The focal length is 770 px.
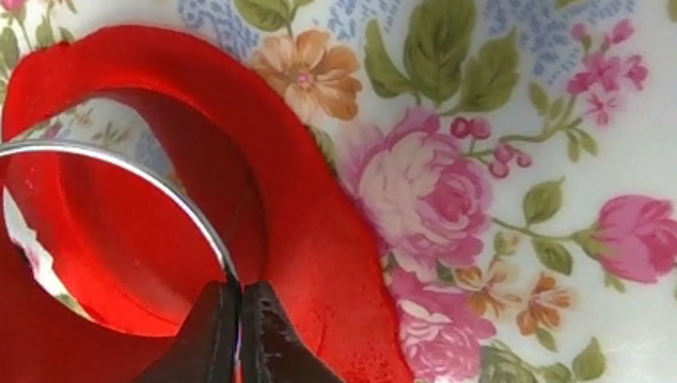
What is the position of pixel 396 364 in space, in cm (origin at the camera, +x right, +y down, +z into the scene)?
(1.2, 3.8, 17.1)

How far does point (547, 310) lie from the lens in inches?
5.91

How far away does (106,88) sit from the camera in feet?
0.566

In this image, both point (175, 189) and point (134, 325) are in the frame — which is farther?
point (134, 325)

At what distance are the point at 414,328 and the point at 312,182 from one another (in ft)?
0.125

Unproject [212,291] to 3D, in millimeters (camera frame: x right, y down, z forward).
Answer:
(-22, 18, 134)

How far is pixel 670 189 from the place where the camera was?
0.131 m

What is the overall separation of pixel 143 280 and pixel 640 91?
117 mm

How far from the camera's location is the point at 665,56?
123 millimetres

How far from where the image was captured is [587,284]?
144 mm

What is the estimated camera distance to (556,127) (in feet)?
0.445

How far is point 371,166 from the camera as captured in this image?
157 mm

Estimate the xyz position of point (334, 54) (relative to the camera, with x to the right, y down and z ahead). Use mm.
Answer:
(-1, -27, 151)

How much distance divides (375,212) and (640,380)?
0.058 metres

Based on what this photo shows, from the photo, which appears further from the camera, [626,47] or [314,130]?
[314,130]

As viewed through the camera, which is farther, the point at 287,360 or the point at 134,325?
the point at 134,325

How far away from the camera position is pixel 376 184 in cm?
15.8

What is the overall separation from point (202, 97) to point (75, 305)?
0.068 meters

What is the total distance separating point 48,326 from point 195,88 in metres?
0.068

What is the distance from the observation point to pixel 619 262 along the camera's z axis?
0.458ft

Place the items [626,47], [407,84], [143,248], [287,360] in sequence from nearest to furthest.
[287,360] < [626,47] < [407,84] < [143,248]

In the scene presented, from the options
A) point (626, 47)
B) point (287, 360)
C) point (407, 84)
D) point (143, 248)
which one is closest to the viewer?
point (287, 360)
